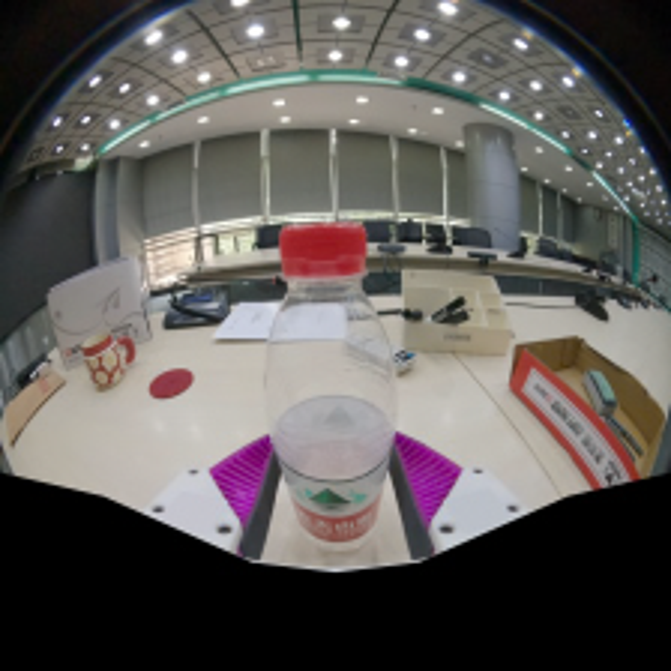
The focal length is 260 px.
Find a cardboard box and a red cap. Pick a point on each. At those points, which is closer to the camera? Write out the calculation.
Cardboard box: pixel (486, 331), depth ≈ 42.0 cm
Red cap: pixel (307, 250), depth ≈ 8.4 cm
Depths: 8.4 < 42.0
Closer: red cap
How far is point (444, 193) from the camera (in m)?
5.145
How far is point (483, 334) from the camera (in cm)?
42.3
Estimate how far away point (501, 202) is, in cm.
324.2
